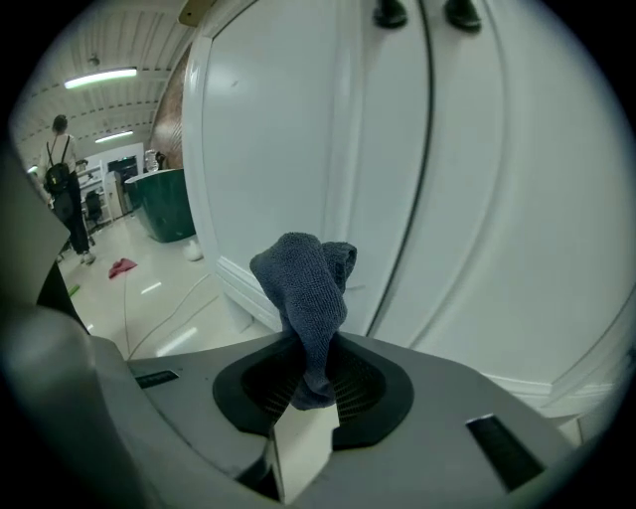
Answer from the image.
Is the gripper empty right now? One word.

No

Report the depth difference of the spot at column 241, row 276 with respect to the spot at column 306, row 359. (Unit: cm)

12.0cm

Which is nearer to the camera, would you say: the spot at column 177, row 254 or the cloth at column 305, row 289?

the cloth at column 305, row 289

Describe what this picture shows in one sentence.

A wrist-camera view of a gripper holding a dark blue-grey cloth in front of white cabinet doors, with a person standing in the background on a shiny light floor near a dark green tub-like object.

